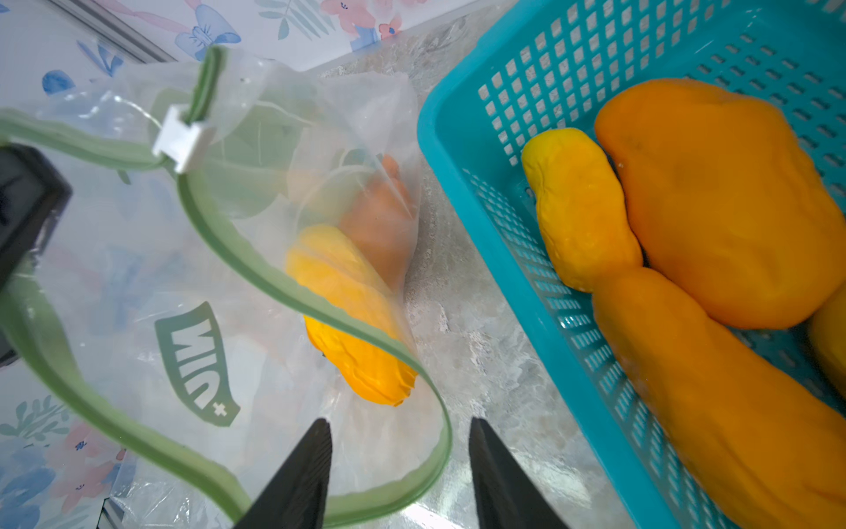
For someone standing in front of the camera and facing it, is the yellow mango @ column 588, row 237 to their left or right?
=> Left
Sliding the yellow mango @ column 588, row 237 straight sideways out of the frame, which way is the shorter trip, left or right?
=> Right
